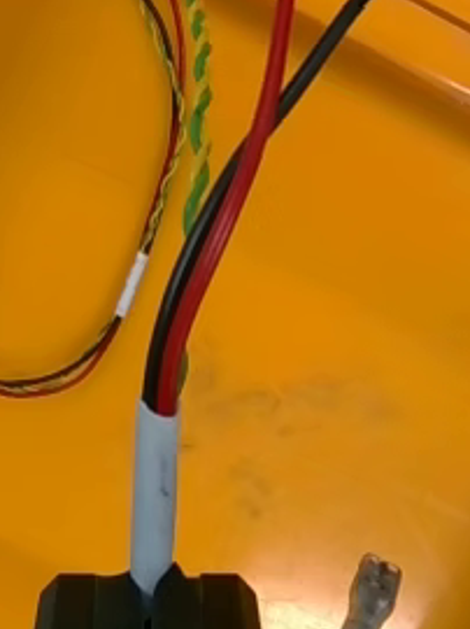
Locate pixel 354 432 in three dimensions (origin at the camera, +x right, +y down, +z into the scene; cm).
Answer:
(4.3, 4.2, 35.6)

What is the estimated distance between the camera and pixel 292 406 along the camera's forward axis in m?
0.350

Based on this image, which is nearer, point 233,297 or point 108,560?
point 233,297

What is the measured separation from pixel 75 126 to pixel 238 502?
0.156 metres

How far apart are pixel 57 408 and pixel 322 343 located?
0.099 meters

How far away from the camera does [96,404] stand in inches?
13.53

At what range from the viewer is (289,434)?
0.355 m

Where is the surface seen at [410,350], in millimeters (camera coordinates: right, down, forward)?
(63, 12, 344)

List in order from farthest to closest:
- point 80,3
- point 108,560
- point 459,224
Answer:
point 108,560
point 459,224
point 80,3

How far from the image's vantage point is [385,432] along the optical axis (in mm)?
357

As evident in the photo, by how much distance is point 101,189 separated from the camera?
310mm

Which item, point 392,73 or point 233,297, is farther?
point 233,297

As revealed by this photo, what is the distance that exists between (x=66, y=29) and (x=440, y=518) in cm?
23.1

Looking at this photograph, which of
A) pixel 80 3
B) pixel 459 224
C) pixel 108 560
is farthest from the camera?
pixel 108 560

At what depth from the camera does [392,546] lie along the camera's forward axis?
14.89 inches

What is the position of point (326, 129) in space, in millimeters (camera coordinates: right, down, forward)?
(31, -62, 308)

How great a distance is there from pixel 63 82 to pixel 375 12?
11.2 centimetres

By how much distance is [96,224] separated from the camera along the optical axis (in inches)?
12.41

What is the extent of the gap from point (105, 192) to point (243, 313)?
66 millimetres

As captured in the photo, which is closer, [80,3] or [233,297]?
[80,3]

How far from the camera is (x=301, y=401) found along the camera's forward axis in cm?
34.9

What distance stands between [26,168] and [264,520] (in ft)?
0.533

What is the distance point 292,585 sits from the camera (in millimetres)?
383
